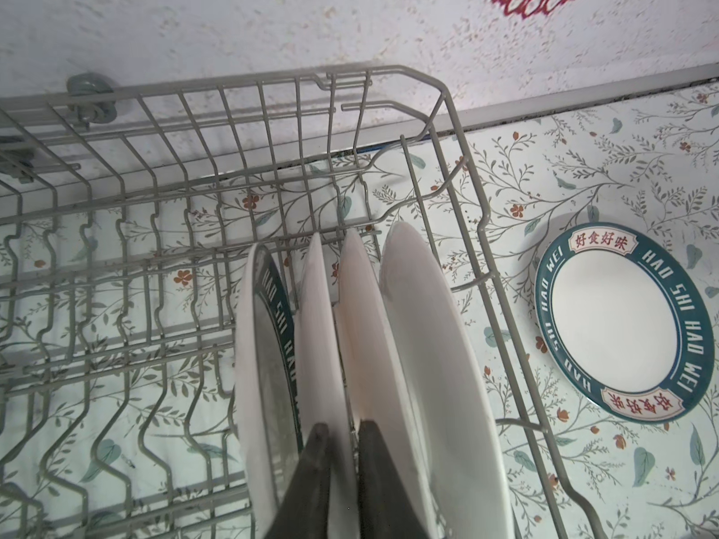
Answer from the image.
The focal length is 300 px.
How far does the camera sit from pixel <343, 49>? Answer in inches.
10.8 in.

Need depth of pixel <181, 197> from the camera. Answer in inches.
11.4 in.

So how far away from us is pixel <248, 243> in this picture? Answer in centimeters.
27.9 cm.

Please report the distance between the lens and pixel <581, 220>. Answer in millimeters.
348 mm.

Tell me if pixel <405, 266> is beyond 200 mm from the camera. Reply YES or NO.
NO.

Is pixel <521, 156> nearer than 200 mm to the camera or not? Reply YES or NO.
NO.

